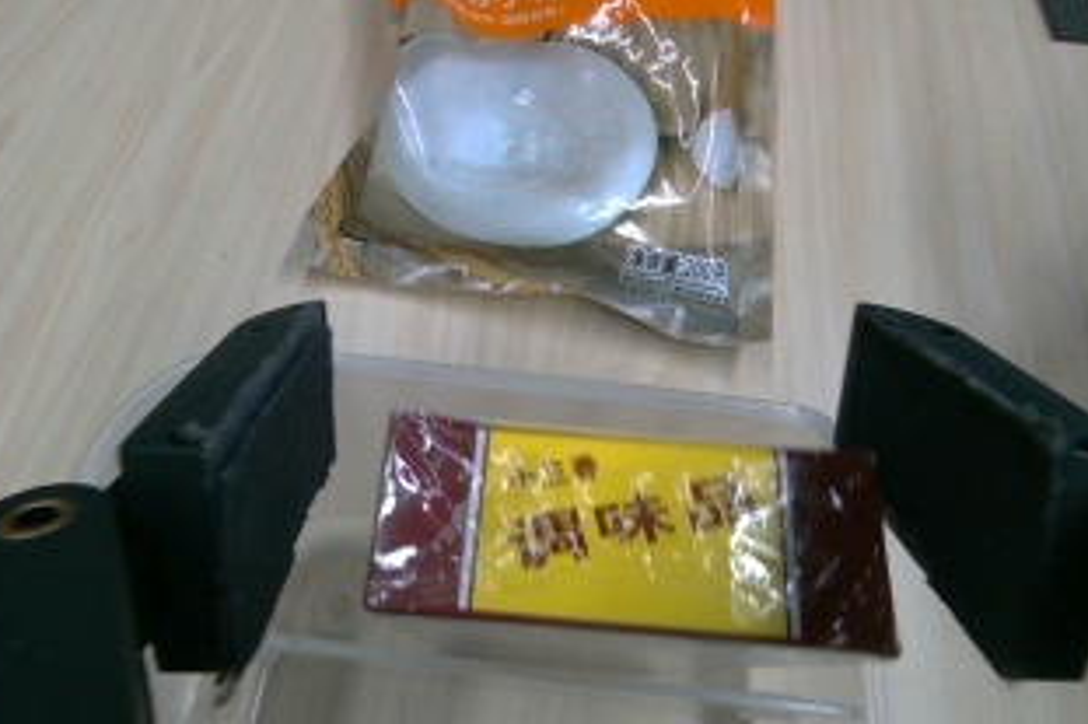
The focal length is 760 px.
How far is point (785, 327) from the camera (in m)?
0.246
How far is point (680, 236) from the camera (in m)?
0.236
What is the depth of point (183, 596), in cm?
6.9
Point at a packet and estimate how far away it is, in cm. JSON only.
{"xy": [554, 173], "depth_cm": 23.8}
